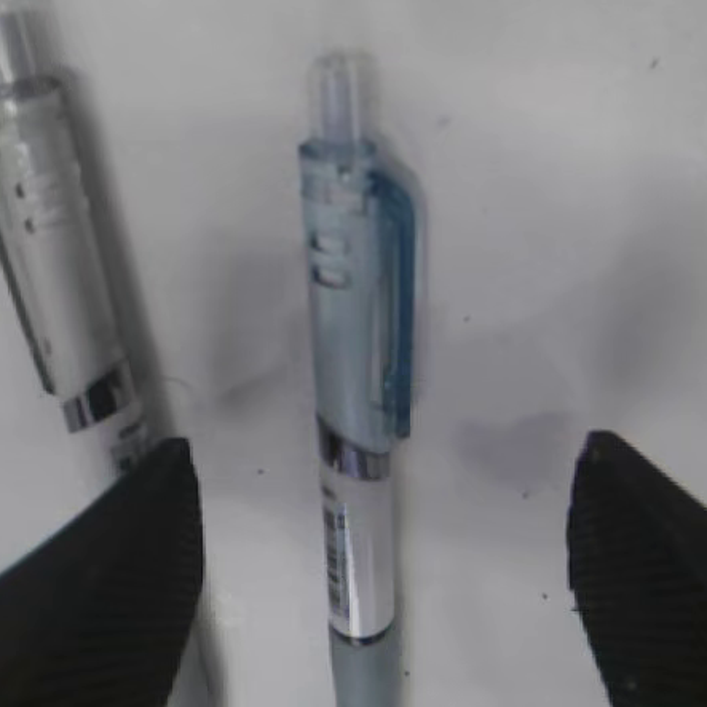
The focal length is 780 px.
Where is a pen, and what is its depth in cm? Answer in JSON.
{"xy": [358, 213], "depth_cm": 10.8}
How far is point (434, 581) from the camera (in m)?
0.143
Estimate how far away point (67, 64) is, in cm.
11.1
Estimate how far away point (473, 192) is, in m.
0.114
